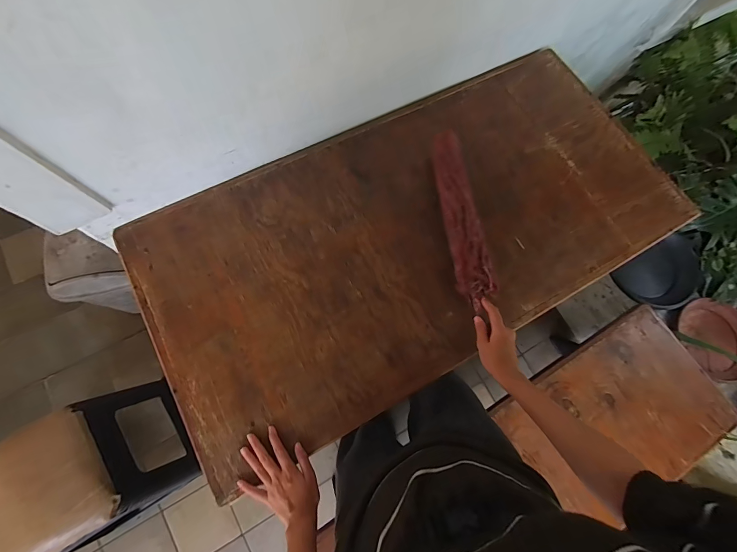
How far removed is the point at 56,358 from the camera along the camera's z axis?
129.7cm

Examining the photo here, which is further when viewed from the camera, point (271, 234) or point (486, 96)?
point (486, 96)

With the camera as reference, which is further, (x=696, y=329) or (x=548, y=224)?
(x=696, y=329)

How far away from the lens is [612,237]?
2.402 feet

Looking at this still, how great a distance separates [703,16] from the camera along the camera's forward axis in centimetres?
124.0

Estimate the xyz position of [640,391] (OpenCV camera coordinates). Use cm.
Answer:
(71.1, 30.1, 89.8)

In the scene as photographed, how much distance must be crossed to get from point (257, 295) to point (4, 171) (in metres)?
0.383

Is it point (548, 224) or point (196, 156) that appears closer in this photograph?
point (196, 156)

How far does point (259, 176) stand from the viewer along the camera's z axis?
2.413 feet

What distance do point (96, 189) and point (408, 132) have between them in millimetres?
612

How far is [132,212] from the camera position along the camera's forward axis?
2.190ft

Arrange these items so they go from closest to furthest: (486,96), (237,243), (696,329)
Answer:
1. (237,243)
2. (486,96)
3. (696,329)

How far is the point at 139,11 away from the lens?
0.396 meters

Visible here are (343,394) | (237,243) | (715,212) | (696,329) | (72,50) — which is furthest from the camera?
(696,329)

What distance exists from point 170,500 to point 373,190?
4.139 ft

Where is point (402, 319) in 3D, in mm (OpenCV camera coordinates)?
(66, 84, 661)

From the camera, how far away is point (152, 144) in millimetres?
559

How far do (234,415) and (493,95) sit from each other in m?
0.884

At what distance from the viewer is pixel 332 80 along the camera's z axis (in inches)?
26.00

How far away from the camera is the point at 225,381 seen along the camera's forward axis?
611mm

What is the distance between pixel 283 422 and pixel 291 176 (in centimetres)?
48.9

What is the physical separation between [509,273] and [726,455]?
1.066m

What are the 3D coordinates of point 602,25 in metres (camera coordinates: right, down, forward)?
(0.682, -0.731, 1.002)
